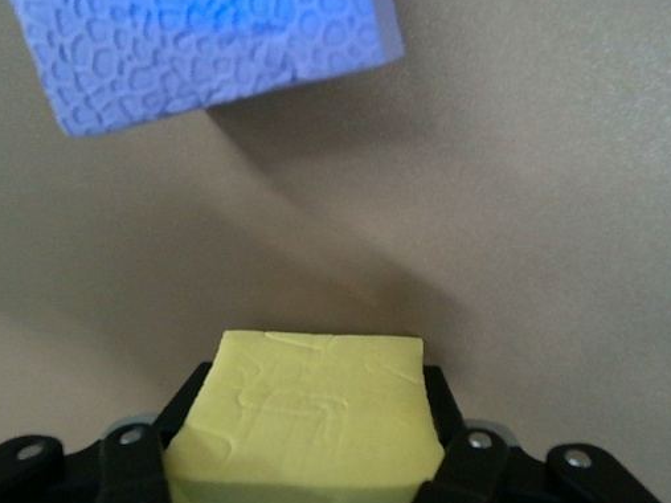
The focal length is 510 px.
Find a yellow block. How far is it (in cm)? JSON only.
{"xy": [305, 429], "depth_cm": 11.7}
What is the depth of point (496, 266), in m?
0.148
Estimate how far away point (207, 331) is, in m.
0.168
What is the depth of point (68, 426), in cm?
19.0
